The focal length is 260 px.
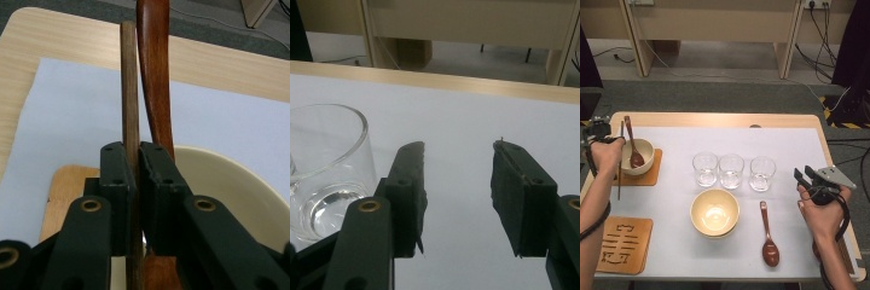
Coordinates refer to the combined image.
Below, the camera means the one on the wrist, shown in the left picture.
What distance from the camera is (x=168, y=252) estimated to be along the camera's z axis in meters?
0.081

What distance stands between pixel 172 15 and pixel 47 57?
1.403 m

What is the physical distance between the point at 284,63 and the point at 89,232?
378 mm

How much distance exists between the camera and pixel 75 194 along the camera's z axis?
0.179 metres

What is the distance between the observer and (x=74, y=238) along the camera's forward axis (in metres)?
0.057

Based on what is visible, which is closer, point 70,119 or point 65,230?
point 65,230

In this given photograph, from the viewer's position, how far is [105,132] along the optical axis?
216mm

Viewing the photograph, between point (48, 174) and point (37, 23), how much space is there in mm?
196

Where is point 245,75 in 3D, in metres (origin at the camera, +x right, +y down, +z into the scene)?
(0.118, -0.082, 0.329)

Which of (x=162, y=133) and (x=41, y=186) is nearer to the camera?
(x=162, y=133)

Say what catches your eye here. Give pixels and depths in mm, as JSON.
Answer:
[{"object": "stick", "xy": [129, 78], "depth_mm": 95}, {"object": "bowl", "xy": [241, 186], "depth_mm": 150}]

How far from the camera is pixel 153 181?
0.080 meters

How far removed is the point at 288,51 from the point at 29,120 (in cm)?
172.6

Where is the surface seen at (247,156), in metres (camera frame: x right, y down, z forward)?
(0.087, 0.010, 0.241)

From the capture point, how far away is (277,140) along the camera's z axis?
26.1cm

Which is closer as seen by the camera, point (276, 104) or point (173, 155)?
point (173, 155)

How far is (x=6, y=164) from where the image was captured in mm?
180

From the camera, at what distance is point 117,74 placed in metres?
0.251
